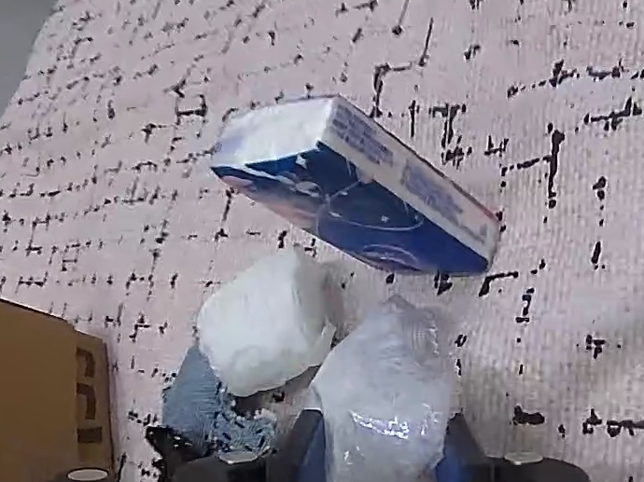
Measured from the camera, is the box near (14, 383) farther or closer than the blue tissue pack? farther
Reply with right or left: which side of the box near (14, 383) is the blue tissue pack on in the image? right
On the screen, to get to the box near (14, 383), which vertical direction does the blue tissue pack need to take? down
